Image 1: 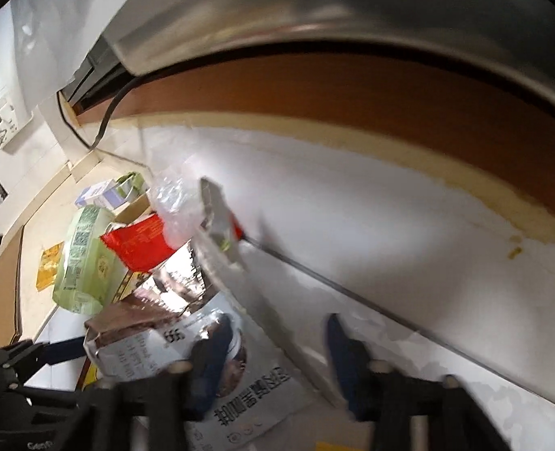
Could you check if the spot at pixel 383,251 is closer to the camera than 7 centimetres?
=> No
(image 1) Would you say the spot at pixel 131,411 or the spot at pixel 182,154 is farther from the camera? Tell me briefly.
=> The spot at pixel 182,154 is more distant.
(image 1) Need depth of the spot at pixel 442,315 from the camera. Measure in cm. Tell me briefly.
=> I'd say 11.1 centimetres.
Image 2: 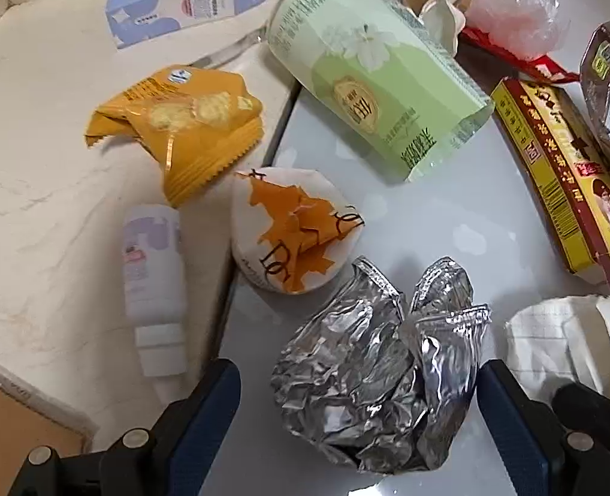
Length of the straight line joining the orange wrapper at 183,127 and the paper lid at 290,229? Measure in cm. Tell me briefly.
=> Roughly 5.8 centimetres.
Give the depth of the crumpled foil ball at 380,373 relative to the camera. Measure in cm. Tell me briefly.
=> It's 10.7 centimetres away.
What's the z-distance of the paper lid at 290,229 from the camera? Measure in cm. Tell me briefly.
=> Around 13.0 centimetres.
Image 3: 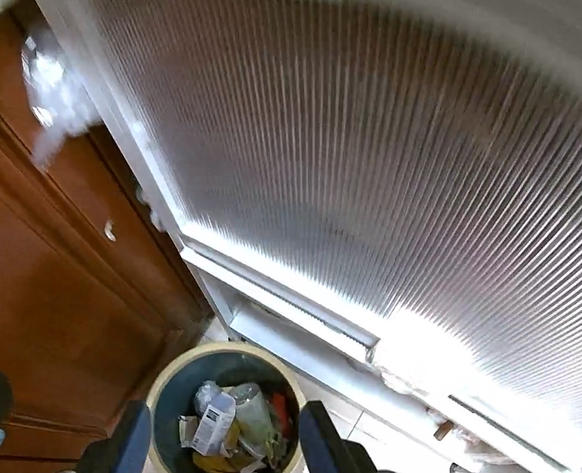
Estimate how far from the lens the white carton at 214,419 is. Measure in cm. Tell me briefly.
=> Around 53.8 centimetres.
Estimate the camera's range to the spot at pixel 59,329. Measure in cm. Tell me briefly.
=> 35.4 centimetres.
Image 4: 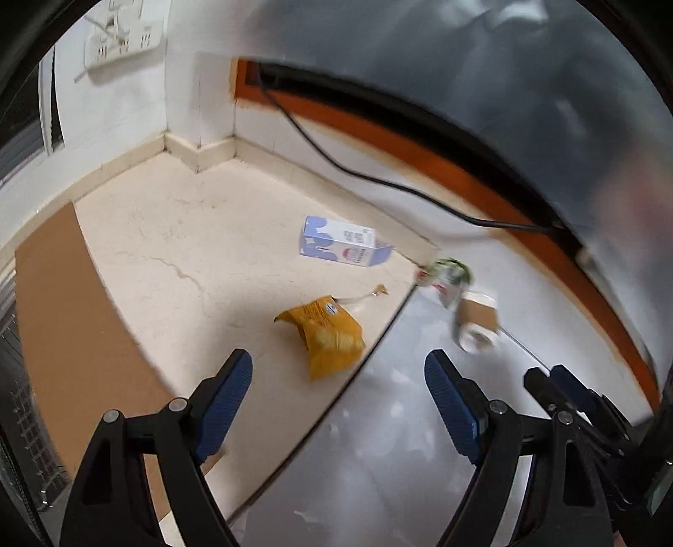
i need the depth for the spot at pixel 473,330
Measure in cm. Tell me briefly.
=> The spot at pixel 473,330 sits about 25.7 centimetres away.
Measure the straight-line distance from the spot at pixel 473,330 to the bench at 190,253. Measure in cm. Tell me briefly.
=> It's about 33.9 centimetres.
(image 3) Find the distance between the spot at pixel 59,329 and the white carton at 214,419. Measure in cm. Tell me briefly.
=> Roughly 31.0 centimetres in a straight line.
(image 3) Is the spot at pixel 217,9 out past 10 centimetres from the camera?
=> Yes
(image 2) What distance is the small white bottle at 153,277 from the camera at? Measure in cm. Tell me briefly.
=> The small white bottle at 153,277 sits about 12.5 centimetres away.
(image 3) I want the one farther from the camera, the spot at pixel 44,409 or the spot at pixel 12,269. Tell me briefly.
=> My answer is the spot at pixel 44,409.
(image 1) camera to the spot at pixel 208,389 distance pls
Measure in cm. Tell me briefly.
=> Roughly 6.8 centimetres.
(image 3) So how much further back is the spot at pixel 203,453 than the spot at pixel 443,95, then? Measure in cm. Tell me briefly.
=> Depth difference is 39.7 centimetres.
